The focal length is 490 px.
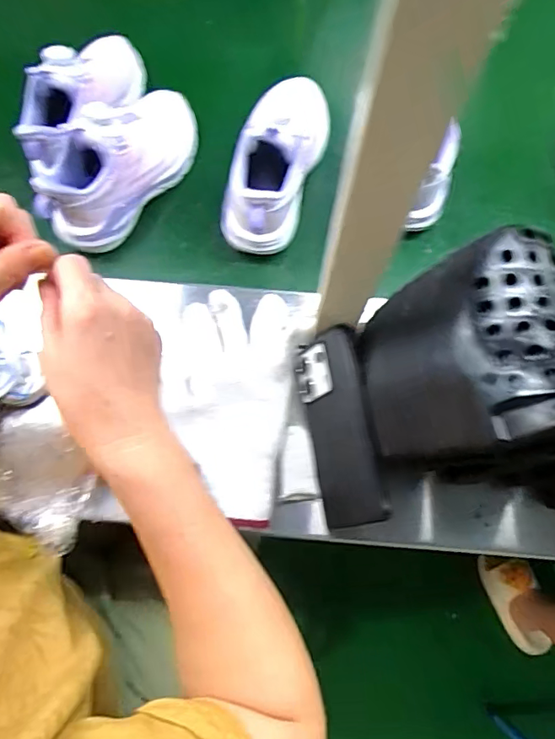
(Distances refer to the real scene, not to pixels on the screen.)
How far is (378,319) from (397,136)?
15.2cm

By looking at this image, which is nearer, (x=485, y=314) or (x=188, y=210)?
(x=485, y=314)

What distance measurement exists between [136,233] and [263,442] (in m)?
0.28

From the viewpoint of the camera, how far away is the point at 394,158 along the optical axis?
379 mm

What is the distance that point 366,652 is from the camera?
1.02m

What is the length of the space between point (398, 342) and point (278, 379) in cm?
12.0

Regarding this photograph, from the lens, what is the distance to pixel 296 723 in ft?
0.94

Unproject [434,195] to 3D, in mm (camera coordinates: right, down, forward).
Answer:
(162, -180, 502)

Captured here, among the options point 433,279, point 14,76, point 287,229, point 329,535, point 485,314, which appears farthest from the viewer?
point 14,76

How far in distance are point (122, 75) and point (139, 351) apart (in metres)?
0.40

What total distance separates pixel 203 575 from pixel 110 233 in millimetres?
371

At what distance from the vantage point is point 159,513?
280mm

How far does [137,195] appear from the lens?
0.51 m

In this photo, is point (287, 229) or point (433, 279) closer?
point (433, 279)

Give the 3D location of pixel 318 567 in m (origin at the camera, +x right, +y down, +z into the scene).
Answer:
(0.071, 0.346, 0.864)

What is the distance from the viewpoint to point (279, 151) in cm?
45.8

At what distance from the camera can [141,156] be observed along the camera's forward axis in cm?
49.8

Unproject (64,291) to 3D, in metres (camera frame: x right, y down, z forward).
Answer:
(-0.122, -0.045, 0.278)

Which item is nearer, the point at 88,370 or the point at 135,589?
the point at 88,370

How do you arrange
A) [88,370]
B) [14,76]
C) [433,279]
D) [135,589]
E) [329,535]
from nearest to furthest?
[88,370], [433,279], [329,535], [135,589], [14,76]

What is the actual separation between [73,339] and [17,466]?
0.22m

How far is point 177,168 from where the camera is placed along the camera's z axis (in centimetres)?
53.7

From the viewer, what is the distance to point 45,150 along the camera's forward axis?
0.47 metres
